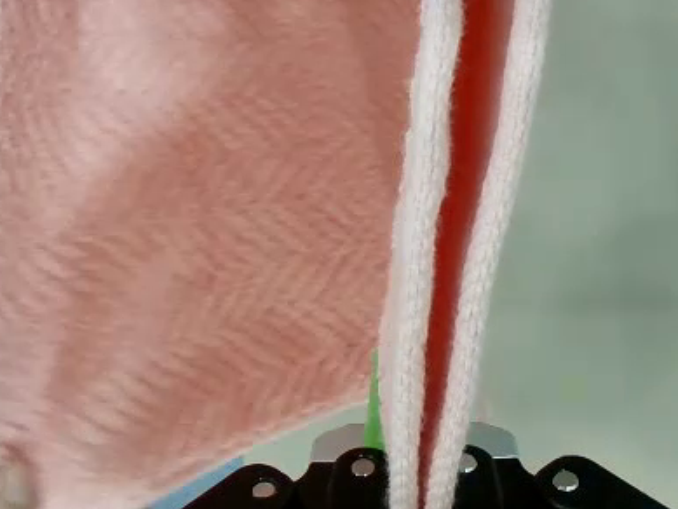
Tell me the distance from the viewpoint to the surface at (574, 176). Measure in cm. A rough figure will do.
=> about 50 cm
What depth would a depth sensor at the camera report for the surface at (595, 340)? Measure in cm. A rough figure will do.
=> about 53 cm
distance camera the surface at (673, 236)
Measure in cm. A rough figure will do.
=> about 48 cm
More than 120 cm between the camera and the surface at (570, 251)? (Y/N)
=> N
